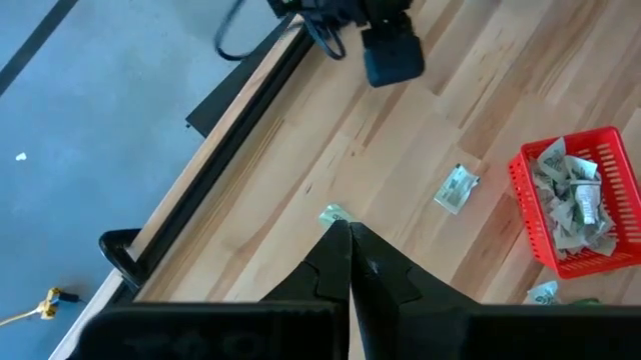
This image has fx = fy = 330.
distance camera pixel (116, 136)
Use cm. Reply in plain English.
The camera is separated from pixel (116, 136) by 132.3 centimeters.
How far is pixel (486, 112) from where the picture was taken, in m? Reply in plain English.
Seen from the camera, pixel (486, 112) lies at a depth of 0.432 meters.
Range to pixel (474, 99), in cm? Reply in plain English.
Pixel (474, 99) is at a depth of 43.4 centimeters.
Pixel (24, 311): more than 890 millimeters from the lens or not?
Yes
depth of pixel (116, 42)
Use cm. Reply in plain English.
Seen from the camera, pixel (116, 42) lies at a depth of 138.0 centimeters.
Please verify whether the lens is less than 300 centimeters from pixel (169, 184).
Yes
